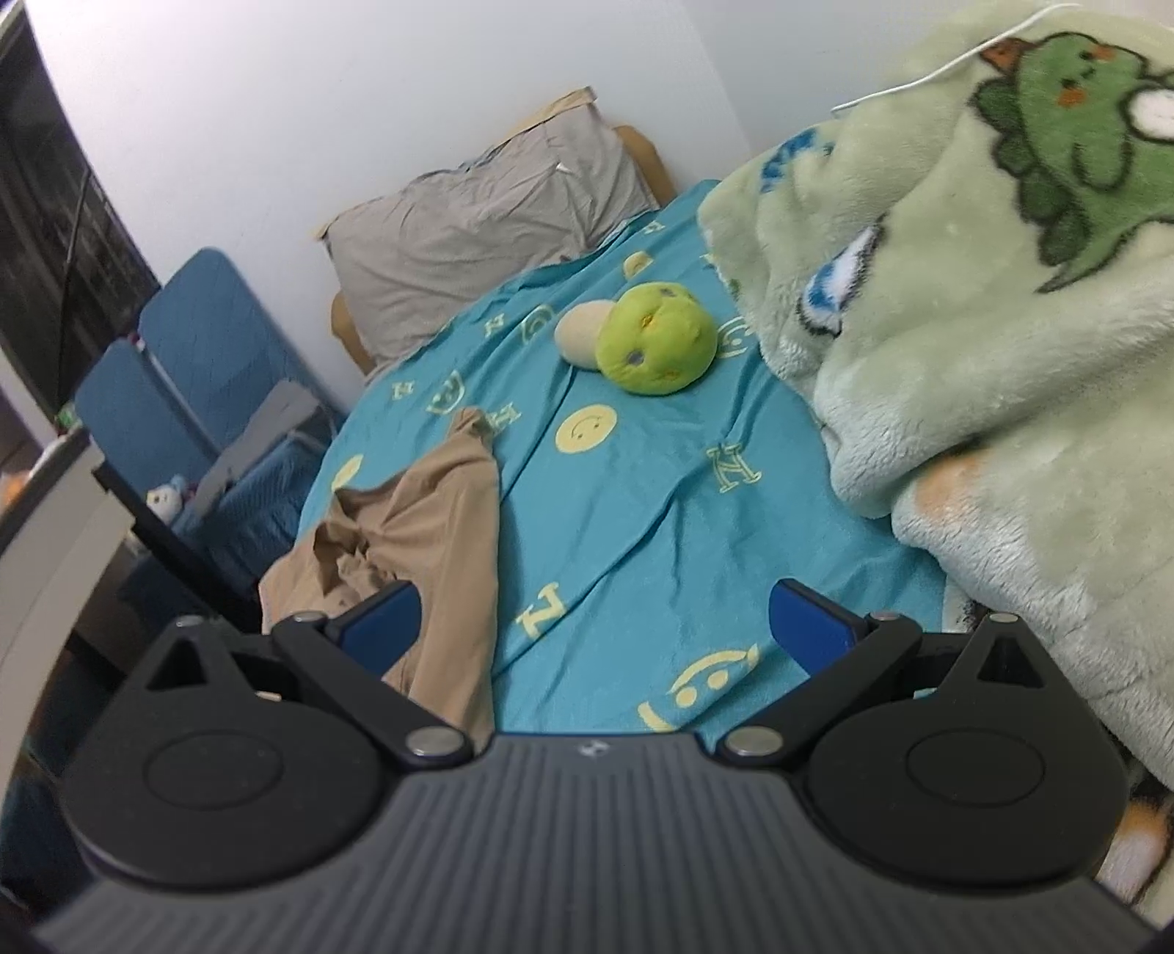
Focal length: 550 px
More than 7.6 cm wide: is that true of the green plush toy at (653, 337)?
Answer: Yes.
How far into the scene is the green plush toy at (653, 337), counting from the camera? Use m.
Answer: 0.517 m.
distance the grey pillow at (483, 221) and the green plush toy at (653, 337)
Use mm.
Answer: 653 mm.
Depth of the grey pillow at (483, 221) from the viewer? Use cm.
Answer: 99.4 cm.
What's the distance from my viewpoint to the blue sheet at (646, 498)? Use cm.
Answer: 43.2 cm.
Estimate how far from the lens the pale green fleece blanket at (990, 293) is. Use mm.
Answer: 172 mm.
